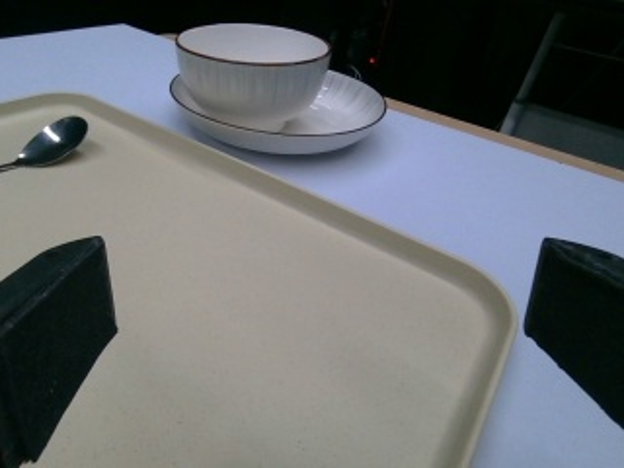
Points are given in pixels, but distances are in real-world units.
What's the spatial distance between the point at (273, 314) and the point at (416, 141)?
around 0.245 meters
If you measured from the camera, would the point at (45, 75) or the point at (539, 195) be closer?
the point at (539, 195)
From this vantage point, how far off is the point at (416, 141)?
around 0.379 meters
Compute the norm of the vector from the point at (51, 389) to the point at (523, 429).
around 0.172 meters
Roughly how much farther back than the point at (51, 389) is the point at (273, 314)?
around 0.131 meters
